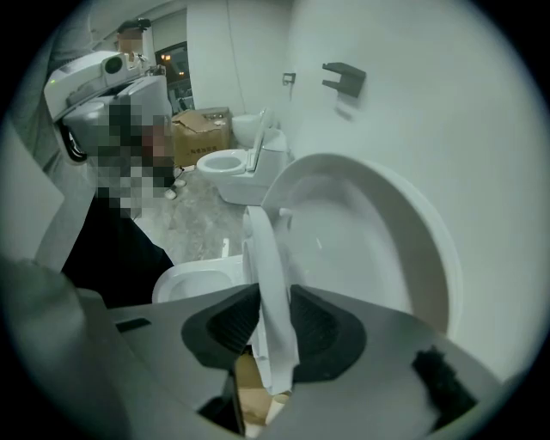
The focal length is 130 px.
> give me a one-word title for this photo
bathroom
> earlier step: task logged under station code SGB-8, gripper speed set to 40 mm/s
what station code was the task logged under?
SGB-8
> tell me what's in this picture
a fisheye view from a gripper with dark jaws around the edge of a white piece, in a pale room with white toilets, a cardboard box and some pixelated areas on the left.
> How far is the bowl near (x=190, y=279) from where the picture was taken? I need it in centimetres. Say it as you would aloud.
Forty-nine centimetres
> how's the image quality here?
it's a bit dim and soft, with a greenish tint and dark fisheye corners.
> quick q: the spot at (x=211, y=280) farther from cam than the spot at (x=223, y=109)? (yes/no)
No
